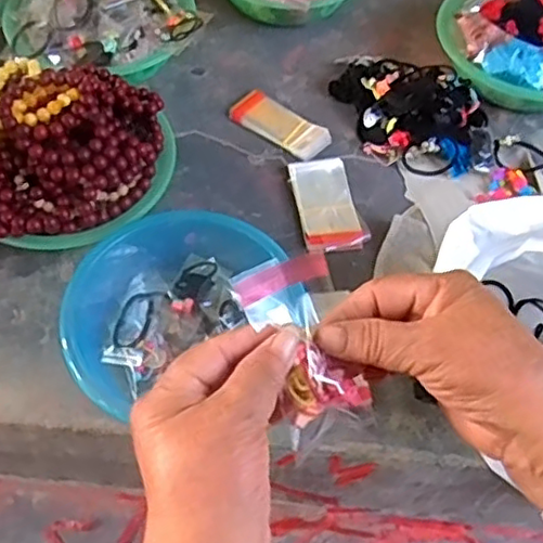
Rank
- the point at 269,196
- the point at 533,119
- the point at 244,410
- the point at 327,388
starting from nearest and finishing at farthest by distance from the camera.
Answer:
the point at 244,410, the point at 327,388, the point at 269,196, the point at 533,119

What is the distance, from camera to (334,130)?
2.896 ft

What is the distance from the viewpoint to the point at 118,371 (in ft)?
2.193

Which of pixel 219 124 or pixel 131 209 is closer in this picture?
pixel 131 209

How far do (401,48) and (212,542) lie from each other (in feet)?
2.844

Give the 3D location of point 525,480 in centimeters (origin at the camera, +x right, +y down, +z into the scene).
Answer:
(11.7, 9.6, 31.9)

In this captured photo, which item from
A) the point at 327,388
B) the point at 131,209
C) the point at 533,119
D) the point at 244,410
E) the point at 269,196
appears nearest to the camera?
the point at 244,410

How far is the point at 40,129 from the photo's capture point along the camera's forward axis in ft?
2.182

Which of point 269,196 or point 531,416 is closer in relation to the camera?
point 531,416

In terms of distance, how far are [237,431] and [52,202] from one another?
474mm

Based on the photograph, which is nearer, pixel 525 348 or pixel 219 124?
pixel 525 348

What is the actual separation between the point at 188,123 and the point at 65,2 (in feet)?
0.692

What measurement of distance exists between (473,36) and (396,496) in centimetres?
58.7

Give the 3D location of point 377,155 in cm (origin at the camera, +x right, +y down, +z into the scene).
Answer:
(13.3, -14.5, 85.2)

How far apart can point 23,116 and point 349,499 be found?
53.3cm

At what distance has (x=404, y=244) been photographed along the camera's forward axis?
0.787 meters

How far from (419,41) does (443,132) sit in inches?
8.74

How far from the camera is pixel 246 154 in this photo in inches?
33.45

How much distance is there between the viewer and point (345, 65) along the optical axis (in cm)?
91.1

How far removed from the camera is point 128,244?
27.72 inches

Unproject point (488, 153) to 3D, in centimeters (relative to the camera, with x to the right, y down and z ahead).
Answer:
(26.5, -14.4, 83.3)

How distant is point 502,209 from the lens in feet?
2.159

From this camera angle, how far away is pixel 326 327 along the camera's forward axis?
33.8 cm
